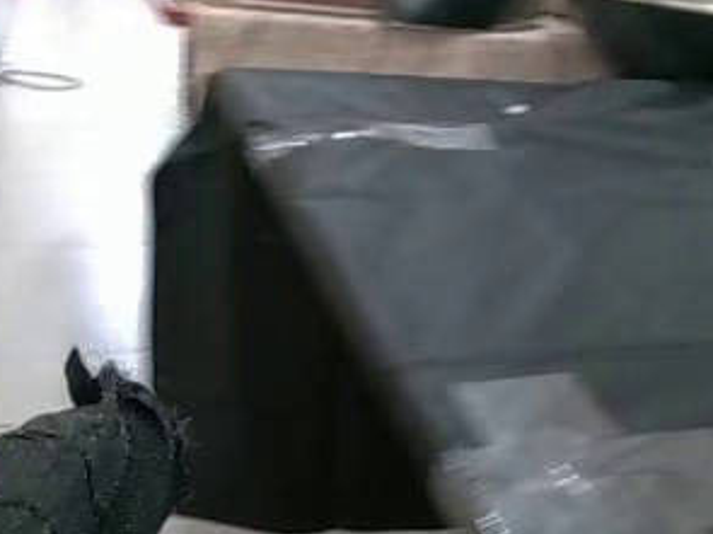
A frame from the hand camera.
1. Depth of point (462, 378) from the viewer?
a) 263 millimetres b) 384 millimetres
b) 384 millimetres
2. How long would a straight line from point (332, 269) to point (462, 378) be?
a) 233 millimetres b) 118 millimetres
b) 118 millimetres
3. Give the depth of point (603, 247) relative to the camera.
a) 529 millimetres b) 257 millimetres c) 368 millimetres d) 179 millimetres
a) 529 millimetres
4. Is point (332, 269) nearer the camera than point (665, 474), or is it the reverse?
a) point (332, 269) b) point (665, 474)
b) point (665, 474)
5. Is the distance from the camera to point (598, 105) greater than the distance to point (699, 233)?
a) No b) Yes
b) Yes
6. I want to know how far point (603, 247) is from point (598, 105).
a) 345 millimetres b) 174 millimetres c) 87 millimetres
a) 345 millimetres
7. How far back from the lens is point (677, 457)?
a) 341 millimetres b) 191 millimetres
a) 341 millimetres
